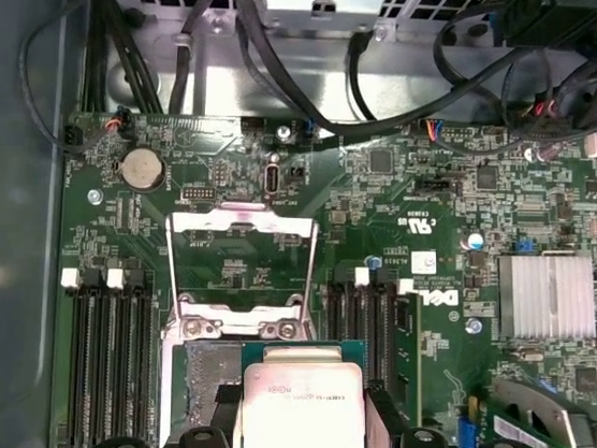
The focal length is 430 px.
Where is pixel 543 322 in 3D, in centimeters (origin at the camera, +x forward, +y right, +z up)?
(21.6, 12.2, -4.9)

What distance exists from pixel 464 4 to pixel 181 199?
18.2cm

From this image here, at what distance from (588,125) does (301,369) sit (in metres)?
0.21

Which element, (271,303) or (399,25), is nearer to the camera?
(271,303)

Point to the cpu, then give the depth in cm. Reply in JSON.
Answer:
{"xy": [297, 408], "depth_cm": 14.8}

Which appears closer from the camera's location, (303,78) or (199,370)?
(199,370)

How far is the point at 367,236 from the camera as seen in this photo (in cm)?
22.3

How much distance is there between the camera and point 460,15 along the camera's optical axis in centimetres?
23.3

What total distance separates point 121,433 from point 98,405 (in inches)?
0.69

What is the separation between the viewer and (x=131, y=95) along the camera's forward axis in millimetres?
231

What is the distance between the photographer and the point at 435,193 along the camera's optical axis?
0.23 m

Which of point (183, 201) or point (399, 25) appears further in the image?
point (399, 25)

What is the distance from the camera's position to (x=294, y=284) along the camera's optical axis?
216mm

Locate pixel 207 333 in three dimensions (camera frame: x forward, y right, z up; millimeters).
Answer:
(205, -44, -53)

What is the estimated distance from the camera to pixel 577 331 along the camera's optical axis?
0.22 meters

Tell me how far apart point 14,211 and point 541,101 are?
0.863 ft

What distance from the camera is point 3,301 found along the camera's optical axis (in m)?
0.16

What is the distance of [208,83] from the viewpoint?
23.7cm
